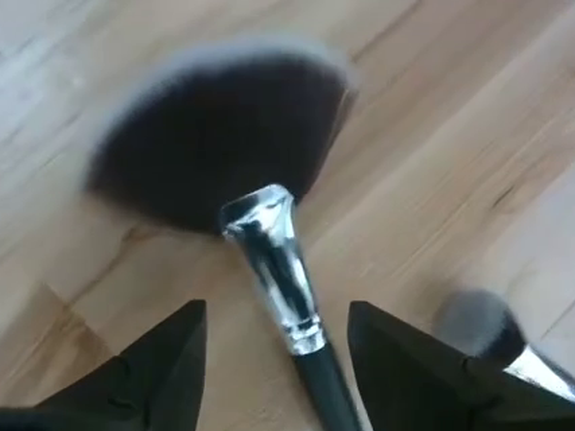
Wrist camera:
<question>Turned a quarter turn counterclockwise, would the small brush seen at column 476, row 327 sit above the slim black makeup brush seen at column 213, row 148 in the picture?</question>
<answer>yes</answer>
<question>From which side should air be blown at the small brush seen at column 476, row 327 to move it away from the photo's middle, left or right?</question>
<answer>left</answer>
